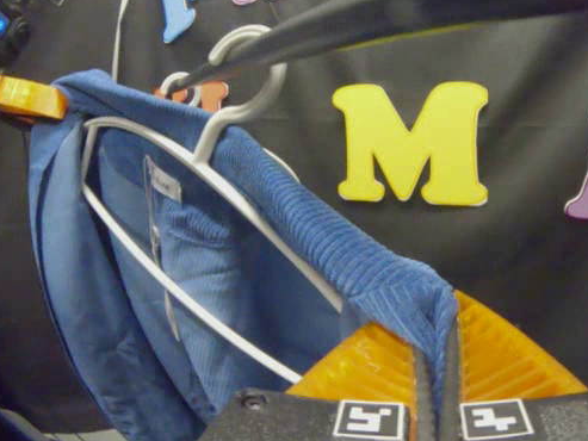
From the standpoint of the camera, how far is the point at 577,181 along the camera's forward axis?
61.1 cm

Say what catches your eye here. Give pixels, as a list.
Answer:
- white hanger [211, 179]
- blue ribbed garment [193, 280]

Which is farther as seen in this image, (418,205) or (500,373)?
(418,205)

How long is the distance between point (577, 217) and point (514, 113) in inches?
11.39

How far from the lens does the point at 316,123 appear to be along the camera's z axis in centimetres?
87.2

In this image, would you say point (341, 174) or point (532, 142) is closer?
point (532, 142)

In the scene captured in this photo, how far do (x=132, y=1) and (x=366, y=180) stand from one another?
116.1 cm

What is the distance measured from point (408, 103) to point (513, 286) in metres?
0.531

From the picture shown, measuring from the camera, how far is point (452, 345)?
0.090 m

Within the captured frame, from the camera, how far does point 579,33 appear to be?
1.685 ft

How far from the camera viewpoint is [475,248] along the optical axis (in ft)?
2.527

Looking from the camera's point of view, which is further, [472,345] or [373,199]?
[373,199]

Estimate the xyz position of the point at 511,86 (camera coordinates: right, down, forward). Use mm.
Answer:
(422, -299, 625)

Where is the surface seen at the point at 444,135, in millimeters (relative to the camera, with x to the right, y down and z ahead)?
(307, -198, 726)

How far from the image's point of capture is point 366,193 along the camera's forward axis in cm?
85.3

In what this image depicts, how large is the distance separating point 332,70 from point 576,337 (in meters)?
0.946

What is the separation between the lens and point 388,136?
789mm

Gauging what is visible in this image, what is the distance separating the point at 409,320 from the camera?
0.101 meters
